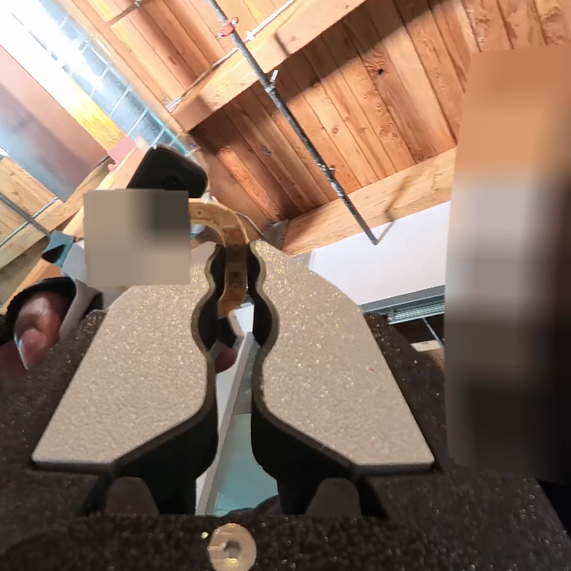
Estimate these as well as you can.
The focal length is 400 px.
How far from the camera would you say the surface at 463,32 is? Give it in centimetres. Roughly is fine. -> approximately 217 cm
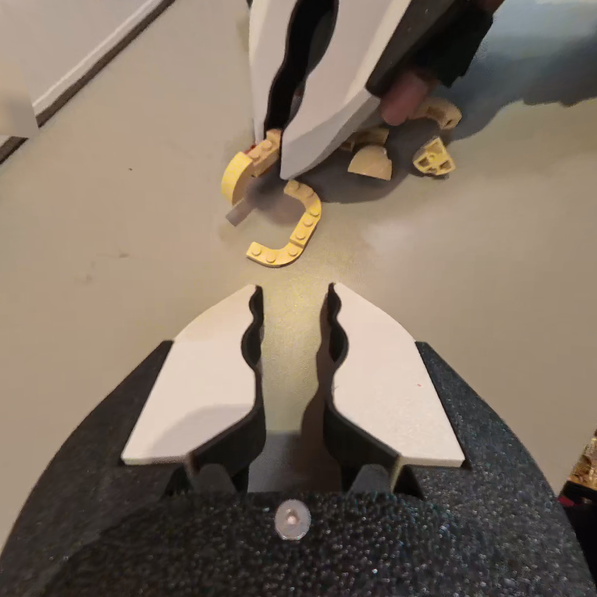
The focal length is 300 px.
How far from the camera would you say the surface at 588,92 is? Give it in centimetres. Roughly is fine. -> approximately 19 cm
